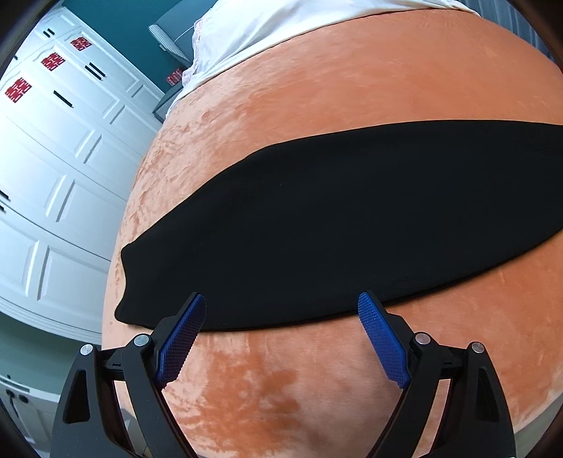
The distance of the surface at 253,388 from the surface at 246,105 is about 0.527 meters.
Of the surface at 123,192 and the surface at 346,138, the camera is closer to the surface at 346,138.
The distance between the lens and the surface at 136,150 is 1.215 meters.
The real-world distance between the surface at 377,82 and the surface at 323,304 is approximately 0.356 meters.
